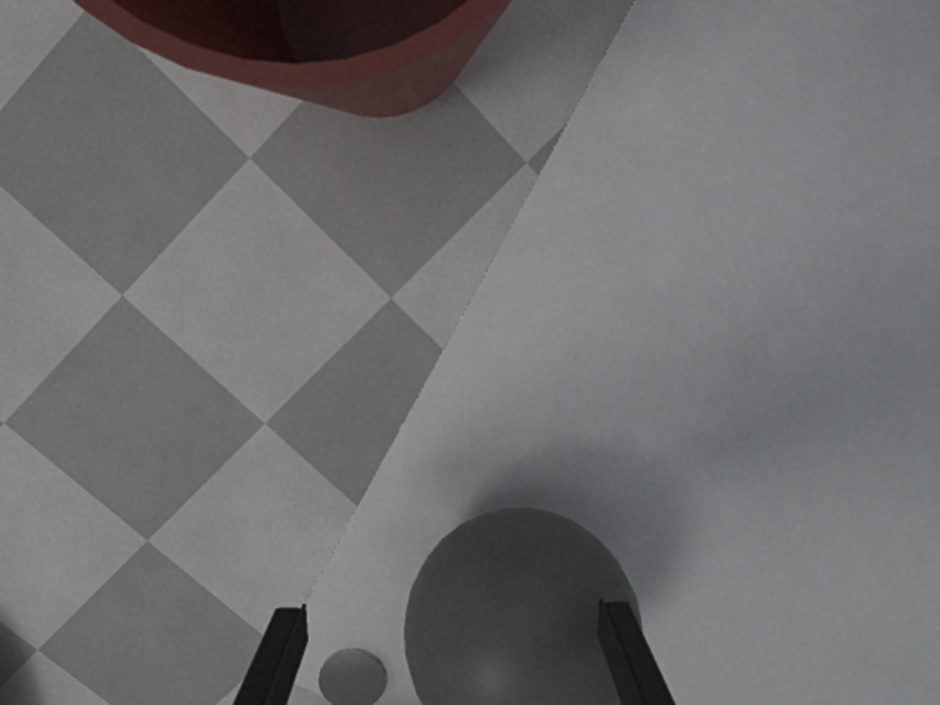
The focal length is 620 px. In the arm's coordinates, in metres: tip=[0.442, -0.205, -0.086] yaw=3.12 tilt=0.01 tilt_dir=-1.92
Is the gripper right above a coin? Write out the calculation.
Coin: pixel (353, 677)
Going straight down, the gripper lands at: (453, 592)
Error right in the image ≈ -0.035 m
Error up in the image ≈ -0.063 m
Image right, in the arm's axes = (cos(yaw), sin(yaw)) = (cos(3.12), sin(3.12)) = (-1.000, 0.022)
Image up, in the arm's axes = (-sin(yaw), cos(yaw)) = (-0.022, -1.000)
Move = error right · image right + error up · image up = -0.035 · (-1.000, 0.022) + (-0.063) · (-0.022, -1.000) = (0.036, 0.062) m
Goal = tip + move = (0.442, -0.205) + (0.036, 0.062) = (0.478, -0.143) m
Distance to move = √(0.036² + 0.062²) = 0.072 m
Lined up (within 0.02 m)? 0.072 ≥ 0.02, so no
